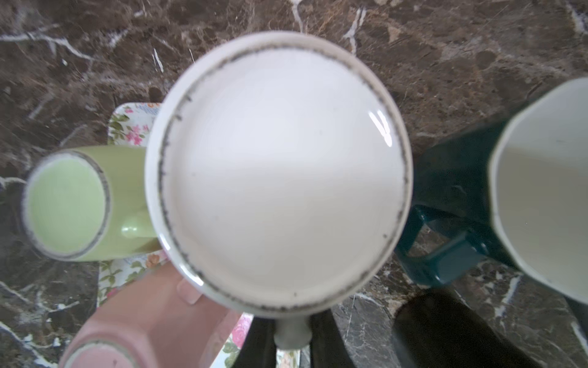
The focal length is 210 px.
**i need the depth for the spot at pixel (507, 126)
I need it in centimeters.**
8.6 centimeters

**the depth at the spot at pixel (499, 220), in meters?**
0.085 meters

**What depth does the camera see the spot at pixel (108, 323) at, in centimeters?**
10.5 centimeters

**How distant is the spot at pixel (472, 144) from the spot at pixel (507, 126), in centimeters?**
1.8 centimeters

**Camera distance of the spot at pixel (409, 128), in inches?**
7.7 inches

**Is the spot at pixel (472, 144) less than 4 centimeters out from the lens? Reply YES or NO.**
NO

